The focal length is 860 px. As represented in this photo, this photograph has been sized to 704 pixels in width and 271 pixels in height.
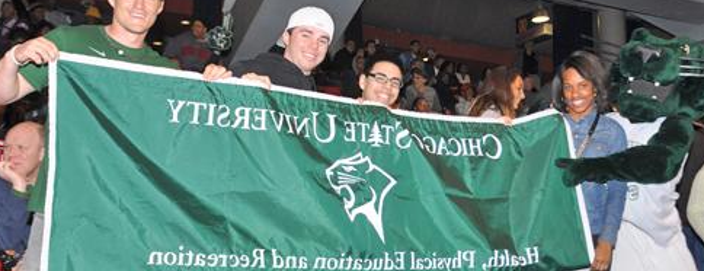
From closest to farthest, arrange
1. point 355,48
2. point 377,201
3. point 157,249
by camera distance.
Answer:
point 157,249 → point 377,201 → point 355,48

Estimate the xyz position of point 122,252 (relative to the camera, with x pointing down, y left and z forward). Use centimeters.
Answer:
(40, 78, 295)

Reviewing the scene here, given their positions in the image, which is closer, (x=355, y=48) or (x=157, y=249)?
(x=157, y=249)

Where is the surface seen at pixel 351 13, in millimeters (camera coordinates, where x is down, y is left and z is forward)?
(-1881, 11, 13316)

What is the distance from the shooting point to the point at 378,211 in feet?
11.8

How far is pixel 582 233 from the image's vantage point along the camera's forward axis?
162 inches

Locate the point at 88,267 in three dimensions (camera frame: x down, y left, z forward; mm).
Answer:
(437, 876, 2881)

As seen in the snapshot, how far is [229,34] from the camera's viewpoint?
11653mm

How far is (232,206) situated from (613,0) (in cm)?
1248

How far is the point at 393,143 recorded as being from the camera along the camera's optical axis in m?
3.77

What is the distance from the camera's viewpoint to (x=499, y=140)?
4.10m

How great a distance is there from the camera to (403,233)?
362 centimetres

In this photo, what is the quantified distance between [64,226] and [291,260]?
841 millimetres

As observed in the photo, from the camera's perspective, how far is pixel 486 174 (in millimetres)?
3987

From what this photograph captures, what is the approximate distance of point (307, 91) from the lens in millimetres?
3771

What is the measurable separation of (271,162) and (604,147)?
1.66 m

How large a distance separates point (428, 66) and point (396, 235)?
1126 centimetres

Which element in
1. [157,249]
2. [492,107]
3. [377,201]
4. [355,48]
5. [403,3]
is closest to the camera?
[157,249]

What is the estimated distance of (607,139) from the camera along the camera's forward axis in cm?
408

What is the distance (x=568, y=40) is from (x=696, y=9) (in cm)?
347

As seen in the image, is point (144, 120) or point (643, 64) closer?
point (144, 120)

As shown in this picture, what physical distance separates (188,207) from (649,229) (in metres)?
2.19

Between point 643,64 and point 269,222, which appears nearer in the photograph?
point 269,222
